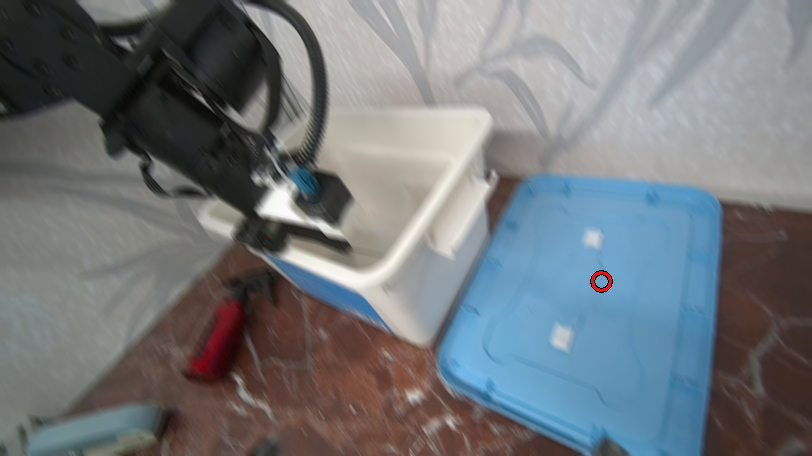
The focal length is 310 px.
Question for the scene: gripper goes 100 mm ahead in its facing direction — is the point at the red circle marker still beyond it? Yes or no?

Yes.

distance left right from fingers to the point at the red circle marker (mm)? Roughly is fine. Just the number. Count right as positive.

+204

